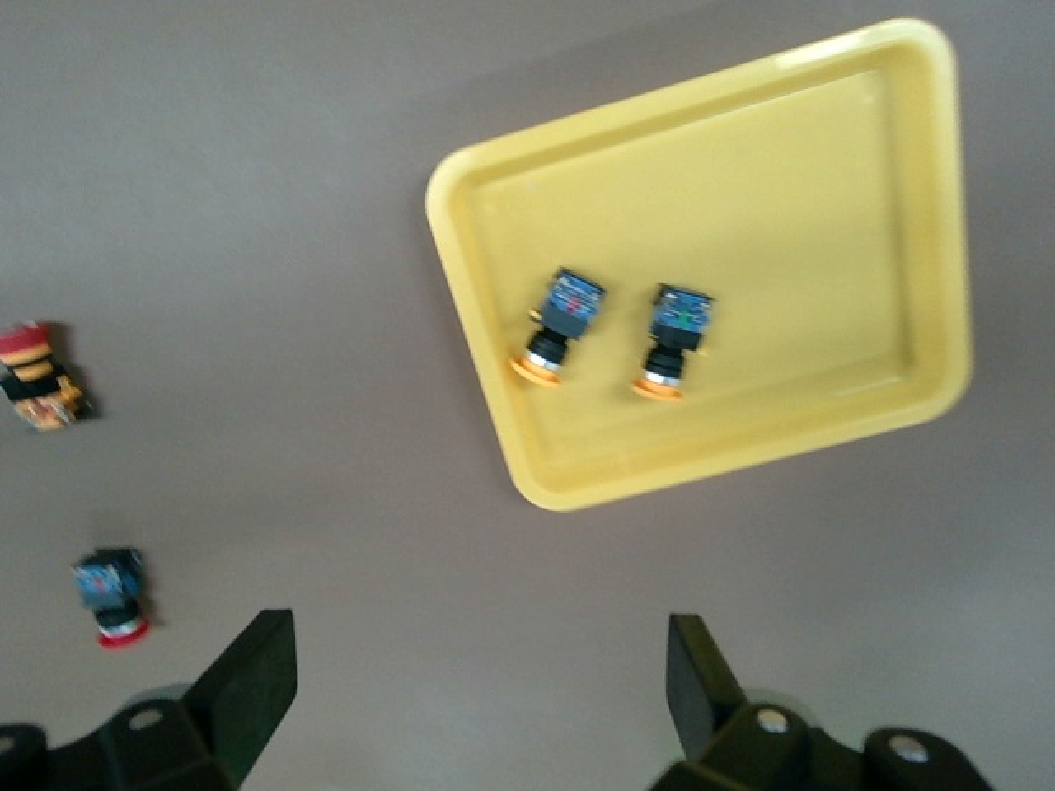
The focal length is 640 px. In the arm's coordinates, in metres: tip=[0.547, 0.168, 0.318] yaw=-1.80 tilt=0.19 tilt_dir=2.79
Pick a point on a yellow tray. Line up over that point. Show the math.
Yellow tray: pixel (785, 185)
Where the gripper would land: (521, 355)
Gap right in the image ≈ 0.179 m
Gap up in the image ≈ 0.112 m
Image right, in the arm's axes = (cos(yaw), sin(yaw)) = (cos(-1.80), sin(-1.80)) = (-0.227, -0.974)
Image up, in the arm's axes = (-sin(yaw), cos(yaw)) = (0.974, -0.227)
Move = gap right * image right + gap up * image up = 0.179 * (-0.227, -0.974) + 0.112 * (0.974, -0.227) = (0.068, -0.200) m
New position = tip + move = (0.547, 0.168) + (0.068, -0.200) = (0.615, -0.032) m
Distance to move = sqrt(0.068^2 + (-0.200)^2) = 0.211 m
Lined up already (within 0.02 m)? 0.211 >= 0.02, so no
